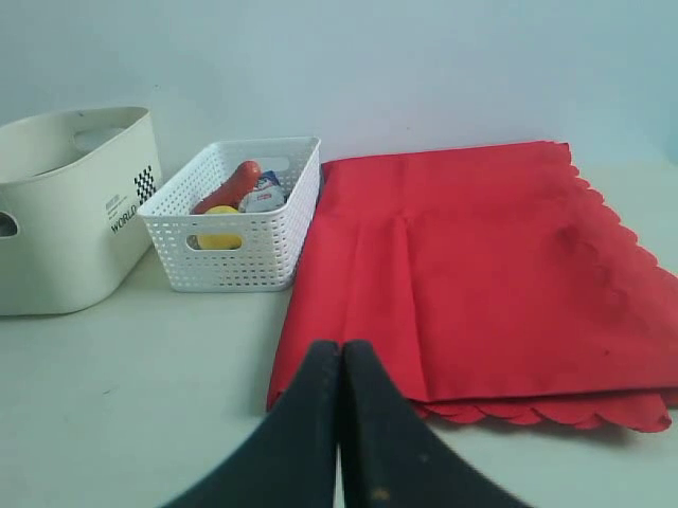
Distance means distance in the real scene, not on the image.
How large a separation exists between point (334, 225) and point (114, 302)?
0.233m

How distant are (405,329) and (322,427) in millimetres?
343

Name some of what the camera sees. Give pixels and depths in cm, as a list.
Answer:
- white lattice basket (238,255): 48.9 cm
- lemon (220,241): 49.2 cm
- small carton (266,195): 59.1 cm
- red cloth (477,266): 48.3 cm

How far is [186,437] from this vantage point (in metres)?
0.360

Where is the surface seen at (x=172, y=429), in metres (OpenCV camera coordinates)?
(-0.115, 0.136, 0.367)

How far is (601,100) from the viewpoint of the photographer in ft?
2.121

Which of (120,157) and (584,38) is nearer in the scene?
(120,157)

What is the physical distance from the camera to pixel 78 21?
0.603 metres

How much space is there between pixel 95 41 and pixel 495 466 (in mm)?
602

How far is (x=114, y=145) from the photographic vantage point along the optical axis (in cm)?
52.1

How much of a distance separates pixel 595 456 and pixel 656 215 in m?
0.345

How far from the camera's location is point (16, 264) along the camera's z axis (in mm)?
473

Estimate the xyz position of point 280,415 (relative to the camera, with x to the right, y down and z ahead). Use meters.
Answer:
(-0.009, 0.029, 0.084)

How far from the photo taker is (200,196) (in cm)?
61.3

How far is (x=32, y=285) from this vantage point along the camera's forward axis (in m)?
0.486

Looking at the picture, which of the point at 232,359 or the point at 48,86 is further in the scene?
the point at 48,86

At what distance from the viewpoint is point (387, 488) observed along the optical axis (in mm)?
64

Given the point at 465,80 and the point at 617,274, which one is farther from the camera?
the point at 465,80
